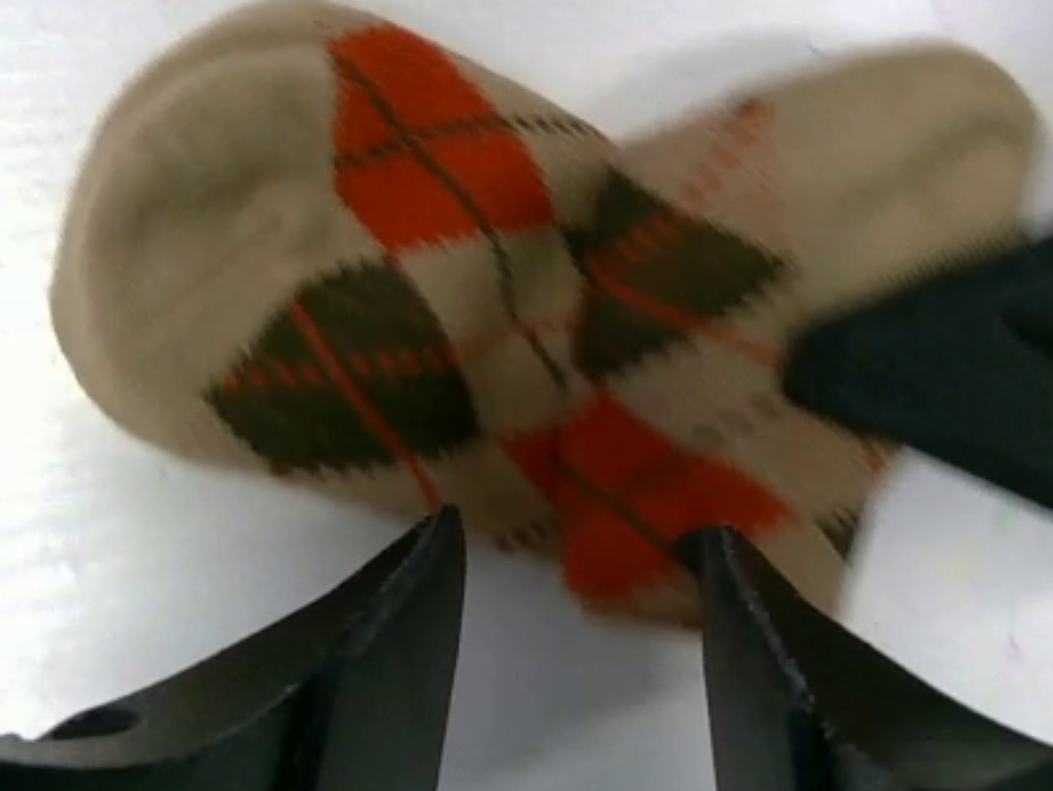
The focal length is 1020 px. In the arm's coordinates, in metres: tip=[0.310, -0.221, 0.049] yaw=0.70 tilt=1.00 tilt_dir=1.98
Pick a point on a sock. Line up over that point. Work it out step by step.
Sock: at (356, 271)
Spot straight below the gripper: (525, 532)
Gap right in the image ≈ -0.032 m
Gap up in the image ≈ 0.040 m
Image right, in the arm's axes = (cos(yaw), sin(yaw)) = (cos(0.70), sin(0.70)) = (0.765, 0.644)
Image up, in the arm's axes = (-sin(yaw), cos(yaw)) = (-0.644, 0.765)
Move = gap right × image right + gap up × image up = -0.032 × (0.765, 0.644) + 0.040 × (-0.644, 0.765) = (-0.050, 0.010) m
Target = tip + move = (0.310, -0.221) + (-0.050, 0.010) = (0.260, -0.211) m
Distance to move = √((-0.050)² + 0.010²) = 0.051 m
Lined up before the move (within 0.02 m)? 0.051 ≥ 0.02, so no
